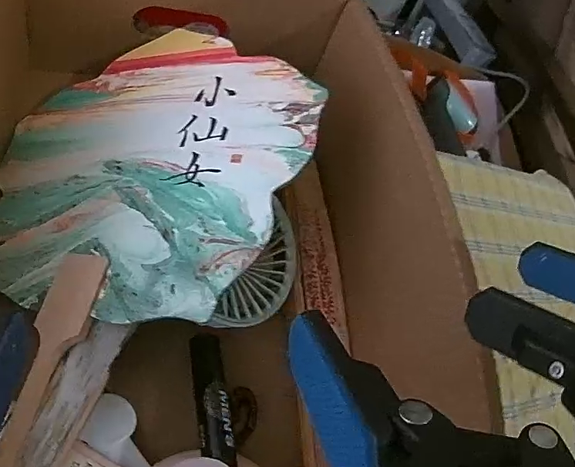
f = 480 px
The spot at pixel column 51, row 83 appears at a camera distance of 29.4 cm.
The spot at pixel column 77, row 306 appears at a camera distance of 18.4 cm.
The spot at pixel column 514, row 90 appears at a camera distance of 87.2 cm.
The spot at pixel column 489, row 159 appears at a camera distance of 82.4 cm.
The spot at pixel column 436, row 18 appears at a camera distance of 102.0 cm.
